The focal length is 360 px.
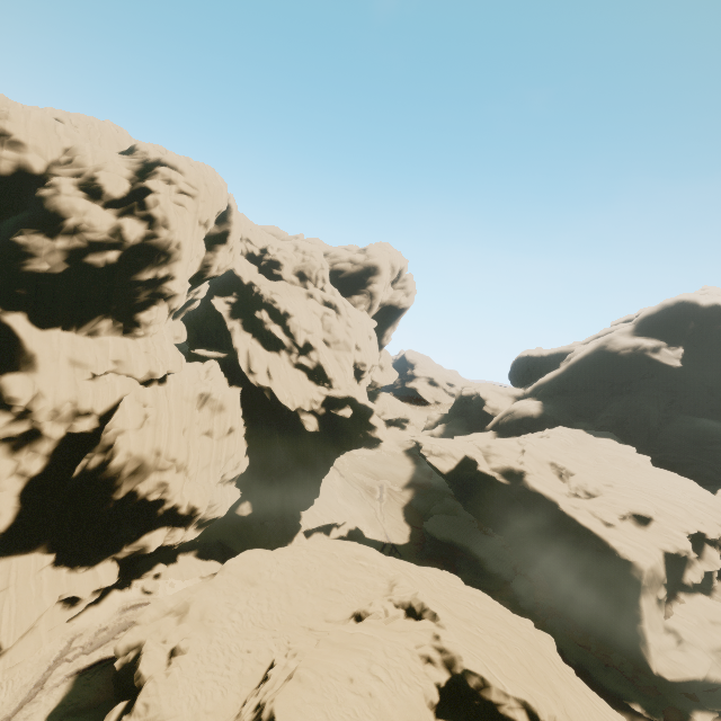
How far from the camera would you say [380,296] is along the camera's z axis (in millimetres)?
78875

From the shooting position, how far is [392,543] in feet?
191

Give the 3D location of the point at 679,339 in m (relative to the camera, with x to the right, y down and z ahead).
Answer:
(60.52, -3.95, 68.31)

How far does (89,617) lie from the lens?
2686 centimetres

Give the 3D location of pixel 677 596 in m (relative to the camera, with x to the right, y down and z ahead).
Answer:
(29.91, 22.26, 34.00)

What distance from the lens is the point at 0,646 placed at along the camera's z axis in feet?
70.5

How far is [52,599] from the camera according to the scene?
24.5 meters

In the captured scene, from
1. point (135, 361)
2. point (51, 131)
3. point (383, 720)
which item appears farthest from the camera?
point (51, 131)

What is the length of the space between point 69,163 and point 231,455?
30.4 meters

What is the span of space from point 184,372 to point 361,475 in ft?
145

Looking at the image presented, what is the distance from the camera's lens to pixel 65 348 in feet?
88.2

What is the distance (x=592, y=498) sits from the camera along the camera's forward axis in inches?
1645

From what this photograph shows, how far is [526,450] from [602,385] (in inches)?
1313

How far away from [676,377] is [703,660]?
48801 mm

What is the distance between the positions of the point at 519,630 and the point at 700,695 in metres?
20.4

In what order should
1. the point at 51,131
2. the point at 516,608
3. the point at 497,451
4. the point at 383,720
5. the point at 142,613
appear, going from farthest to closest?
the point at 497,451 > the point at 516,608 > the point at 51,131 > the point at 142,613 > the point at 383,720

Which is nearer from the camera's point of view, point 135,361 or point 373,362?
point 135,361

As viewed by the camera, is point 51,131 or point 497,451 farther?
point 497,451

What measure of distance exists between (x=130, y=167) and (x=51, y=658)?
124 feet

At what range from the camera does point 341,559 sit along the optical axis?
2662 cm

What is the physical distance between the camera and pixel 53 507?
25.0m

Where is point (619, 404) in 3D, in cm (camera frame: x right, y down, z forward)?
(4612, 794, 6431)
